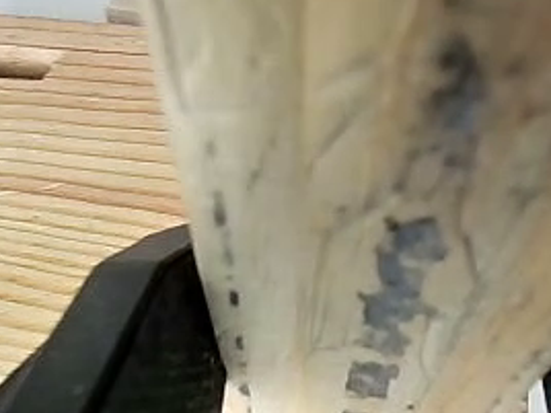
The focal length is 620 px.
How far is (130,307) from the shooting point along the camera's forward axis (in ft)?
0.225

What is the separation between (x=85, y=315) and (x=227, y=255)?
1.6 cm

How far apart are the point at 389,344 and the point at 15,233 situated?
12.6cm

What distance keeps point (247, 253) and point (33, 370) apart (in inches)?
0.90

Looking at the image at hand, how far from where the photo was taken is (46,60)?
0.213 m

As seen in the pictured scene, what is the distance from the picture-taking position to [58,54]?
21.2 centimetres

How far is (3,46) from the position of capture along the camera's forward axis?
0.713 feet

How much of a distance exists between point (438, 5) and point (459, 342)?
0.040m

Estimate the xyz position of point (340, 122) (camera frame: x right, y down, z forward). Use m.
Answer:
(0.005, -0.007, 0.051)

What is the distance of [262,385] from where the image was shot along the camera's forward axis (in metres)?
0.087

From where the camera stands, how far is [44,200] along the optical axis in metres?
0.174

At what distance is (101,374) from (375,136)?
35 mm

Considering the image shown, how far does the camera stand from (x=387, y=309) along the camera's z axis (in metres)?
0.066

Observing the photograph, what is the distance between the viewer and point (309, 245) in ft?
0.203

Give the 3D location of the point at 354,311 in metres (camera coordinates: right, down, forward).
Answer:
(0.009, 0.012, 0.068)

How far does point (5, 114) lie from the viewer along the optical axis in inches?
7.74

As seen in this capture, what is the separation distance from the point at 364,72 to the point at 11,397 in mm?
45

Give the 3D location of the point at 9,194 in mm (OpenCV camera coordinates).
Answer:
(-69, -3, 177)
